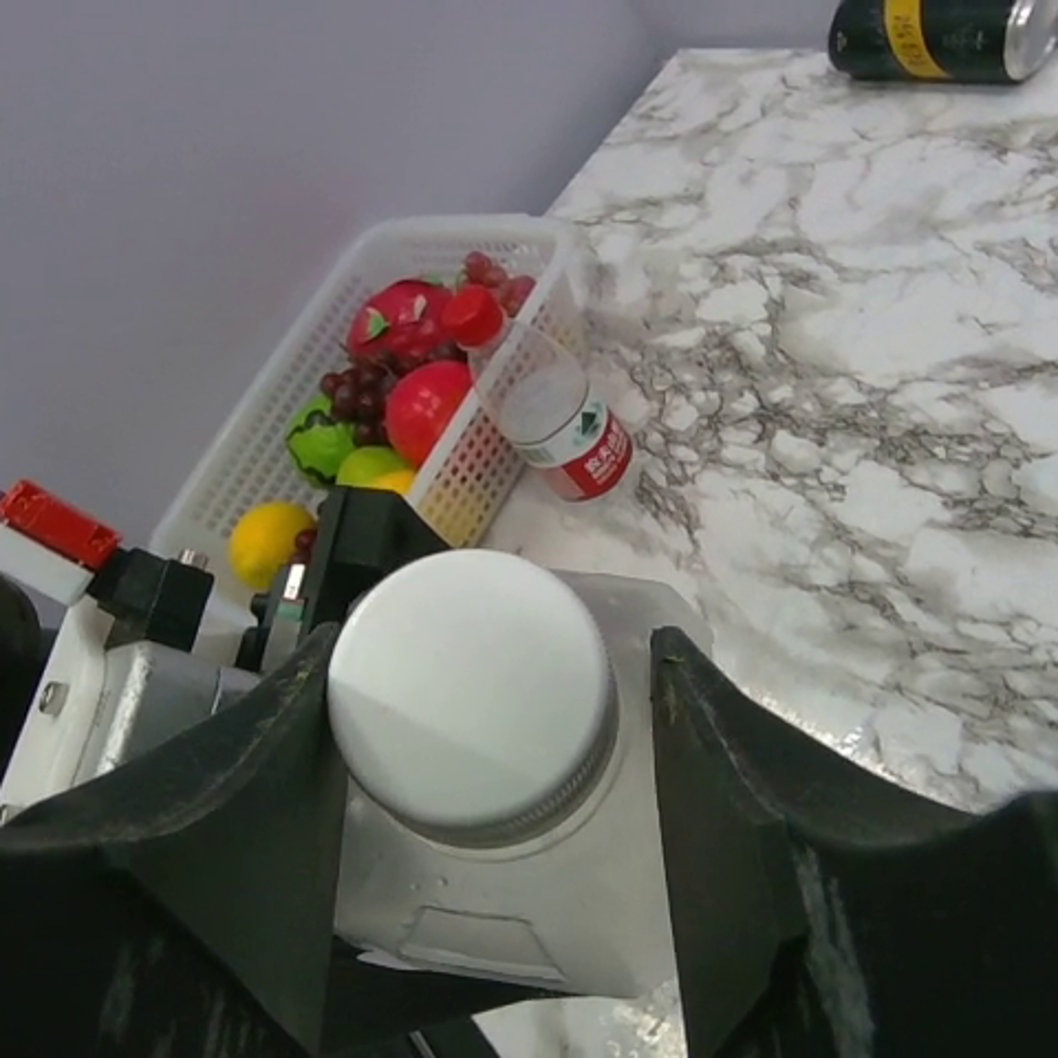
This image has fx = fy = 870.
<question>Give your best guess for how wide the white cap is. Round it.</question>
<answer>about 0.04 m</answer>
